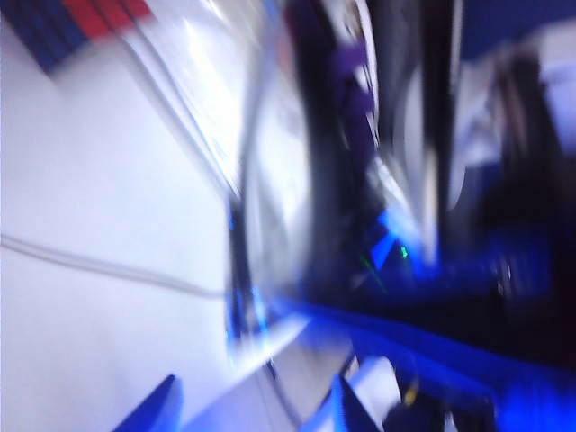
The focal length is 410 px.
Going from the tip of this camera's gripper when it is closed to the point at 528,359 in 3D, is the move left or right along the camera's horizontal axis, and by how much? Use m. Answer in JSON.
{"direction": "right", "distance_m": 0.060}

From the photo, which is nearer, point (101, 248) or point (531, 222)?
point (531, 222)

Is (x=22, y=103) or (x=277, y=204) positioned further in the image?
(x=277, y=204)

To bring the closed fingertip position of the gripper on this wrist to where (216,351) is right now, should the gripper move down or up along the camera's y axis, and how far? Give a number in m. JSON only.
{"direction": "down", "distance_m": 0.075}

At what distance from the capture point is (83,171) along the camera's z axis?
28.0cm

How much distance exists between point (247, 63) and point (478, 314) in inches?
14.47

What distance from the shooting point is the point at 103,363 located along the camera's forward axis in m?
0.27

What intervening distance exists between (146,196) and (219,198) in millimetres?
71

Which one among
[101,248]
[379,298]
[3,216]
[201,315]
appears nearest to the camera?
[379,298]

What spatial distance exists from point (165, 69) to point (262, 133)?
0.11m

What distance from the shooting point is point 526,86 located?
140 mm

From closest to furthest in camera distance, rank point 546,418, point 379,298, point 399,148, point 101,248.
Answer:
1. point 546,418
2. point 379,298
3. point 101,248
4. point 399,148

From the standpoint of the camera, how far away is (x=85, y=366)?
0.866ft

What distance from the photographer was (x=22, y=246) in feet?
0.81

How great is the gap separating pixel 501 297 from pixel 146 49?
322 mm

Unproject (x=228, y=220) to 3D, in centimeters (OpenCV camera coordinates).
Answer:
(-6.2, 0.3, 37.3)

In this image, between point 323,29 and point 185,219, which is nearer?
point 185,219

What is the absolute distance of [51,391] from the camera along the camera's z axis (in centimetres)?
24.7

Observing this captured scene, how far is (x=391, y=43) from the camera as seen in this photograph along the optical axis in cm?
51.7

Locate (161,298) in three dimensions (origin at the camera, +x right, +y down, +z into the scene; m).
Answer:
(-0.102, 0.062, 0.312)

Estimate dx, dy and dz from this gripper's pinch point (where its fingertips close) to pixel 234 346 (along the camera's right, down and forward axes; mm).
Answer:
(-45, 75, 264)

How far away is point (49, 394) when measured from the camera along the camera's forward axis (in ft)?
0.81

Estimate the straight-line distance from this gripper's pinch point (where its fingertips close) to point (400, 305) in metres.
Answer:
0.04

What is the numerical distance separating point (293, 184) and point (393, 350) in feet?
1.15

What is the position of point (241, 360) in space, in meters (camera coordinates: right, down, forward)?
(-0.048, 0.127, 0.363)

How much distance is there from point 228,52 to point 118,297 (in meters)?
0.24

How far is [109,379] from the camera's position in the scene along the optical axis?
274 millimetres
